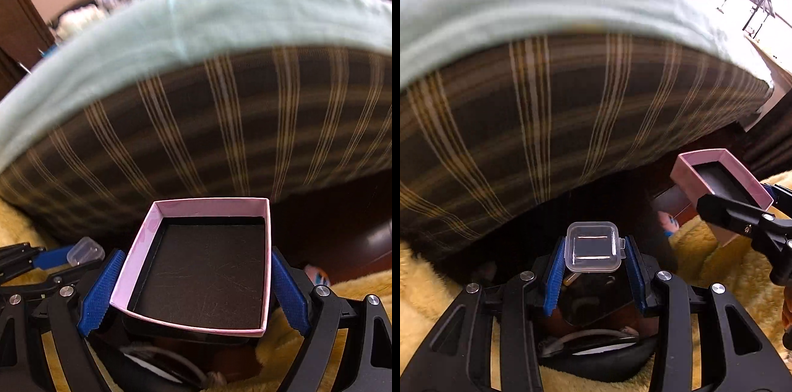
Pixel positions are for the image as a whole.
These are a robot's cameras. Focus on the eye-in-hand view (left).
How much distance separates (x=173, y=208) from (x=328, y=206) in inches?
15.60

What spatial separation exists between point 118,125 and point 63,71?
6.0cm

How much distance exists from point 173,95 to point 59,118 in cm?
8.0

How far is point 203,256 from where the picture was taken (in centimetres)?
11.1

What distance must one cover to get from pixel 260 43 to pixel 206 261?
12.3 centimetres

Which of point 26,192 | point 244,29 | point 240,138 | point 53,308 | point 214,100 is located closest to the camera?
point 53,308

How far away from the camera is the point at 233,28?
0.248ft

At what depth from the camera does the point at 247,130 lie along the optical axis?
0.127 m

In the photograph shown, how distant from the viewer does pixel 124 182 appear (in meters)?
0.159

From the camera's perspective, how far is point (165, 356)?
329mm

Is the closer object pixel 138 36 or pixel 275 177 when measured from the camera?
pixel 138 36

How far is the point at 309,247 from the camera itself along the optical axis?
35.9 centimetres

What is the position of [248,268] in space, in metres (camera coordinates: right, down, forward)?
(0.028, 0.038, 0.099)

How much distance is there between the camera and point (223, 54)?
8.5cm

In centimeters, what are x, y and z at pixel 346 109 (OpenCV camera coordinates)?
(11.3, -6.5, 10.9)

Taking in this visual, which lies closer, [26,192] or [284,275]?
[284,275]

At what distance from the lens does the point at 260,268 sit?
97mm
